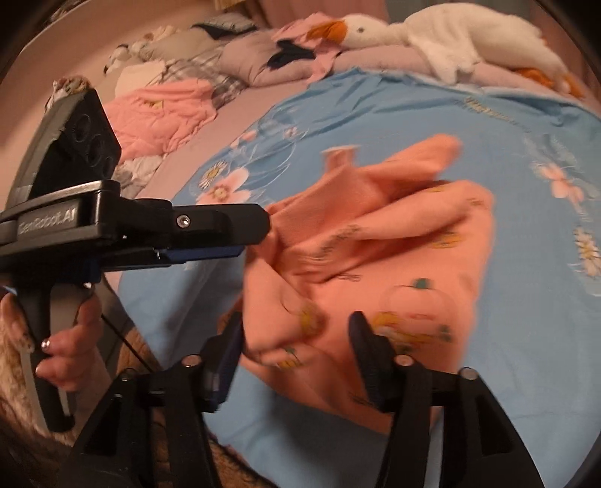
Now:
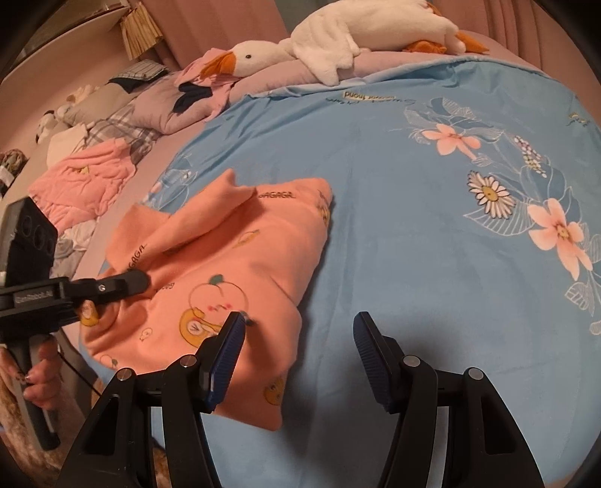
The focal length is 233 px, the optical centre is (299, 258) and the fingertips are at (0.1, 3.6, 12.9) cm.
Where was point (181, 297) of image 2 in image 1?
[372, 295]
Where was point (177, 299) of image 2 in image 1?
[365, 296]
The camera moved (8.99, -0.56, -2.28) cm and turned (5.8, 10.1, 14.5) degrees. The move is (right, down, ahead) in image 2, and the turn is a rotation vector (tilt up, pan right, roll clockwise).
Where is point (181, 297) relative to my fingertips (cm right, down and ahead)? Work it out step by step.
Same point in image 1: (372, 295)
Lens distortion: too large to triangulate
Estimated depth ≈ 13.4 cm
Right of the camera ≈ -7.5 cm
Down from the camera ≈ 2.5 cm
Offset = (right, down, depth) − fingertips = (-7.5, 2.5, 13.4) − (0.1, 3.6, 12.9) = (-7.6, -1.1, 0.5) cm
If I closed now, would that point be between the fingertips? no
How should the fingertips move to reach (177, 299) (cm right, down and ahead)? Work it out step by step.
Same point in image 1: (365, 296)
Lens distortion: too large to triangulate
Estimated depth ≈ 13.3 cm
Right of the camera ≈ -7.9 cm
Down from the camera ≈ 2.6 cm
Offset = (right, down, depth) − fingertips = (-7.9, 2.6, 13.3) − (0.1, 3.6, 12.9) = (-8.0, -1.0, 0.4) cm
If I closed now, would that point be between the fingertips? no
